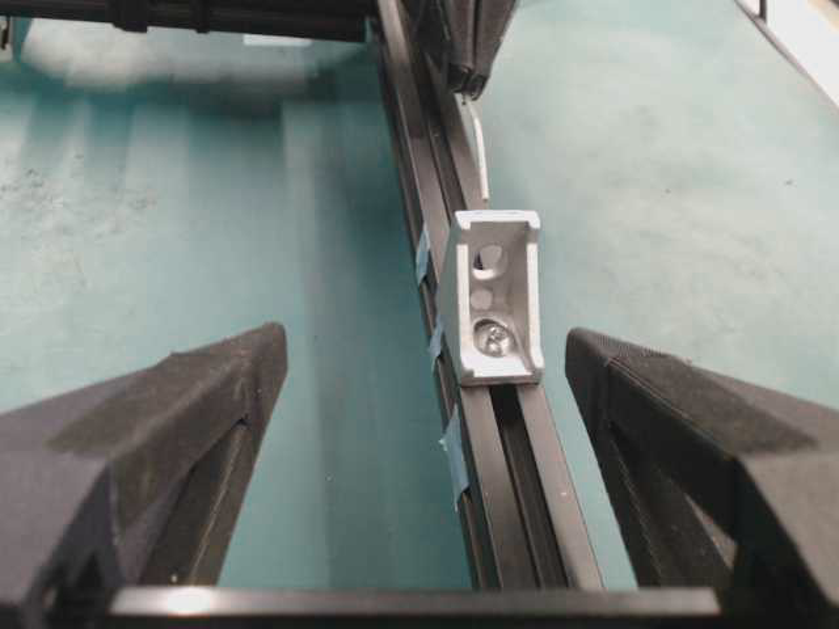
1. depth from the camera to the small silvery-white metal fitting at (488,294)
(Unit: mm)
194 mm from the camera.
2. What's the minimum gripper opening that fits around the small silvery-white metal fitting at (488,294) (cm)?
Around 2.4 cm, I'd say.
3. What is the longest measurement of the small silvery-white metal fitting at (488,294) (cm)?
Maybe 3.7 cm.
